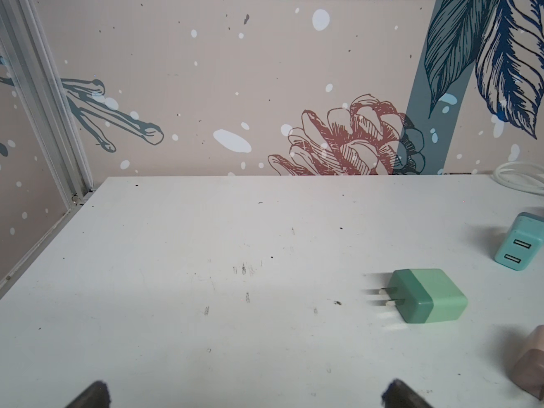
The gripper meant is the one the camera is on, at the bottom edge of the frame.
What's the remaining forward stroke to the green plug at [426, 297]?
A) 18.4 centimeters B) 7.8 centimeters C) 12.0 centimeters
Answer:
C
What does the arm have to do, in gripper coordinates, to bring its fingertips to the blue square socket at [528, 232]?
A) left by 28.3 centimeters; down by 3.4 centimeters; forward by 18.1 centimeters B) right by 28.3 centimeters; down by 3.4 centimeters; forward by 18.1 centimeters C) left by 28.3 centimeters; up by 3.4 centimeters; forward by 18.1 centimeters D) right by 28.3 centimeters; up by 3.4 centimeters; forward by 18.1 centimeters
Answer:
B
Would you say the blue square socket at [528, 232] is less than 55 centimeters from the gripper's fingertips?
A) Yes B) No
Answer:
A
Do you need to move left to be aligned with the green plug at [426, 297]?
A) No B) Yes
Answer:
A
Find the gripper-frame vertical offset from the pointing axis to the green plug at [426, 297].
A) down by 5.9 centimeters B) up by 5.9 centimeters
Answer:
A
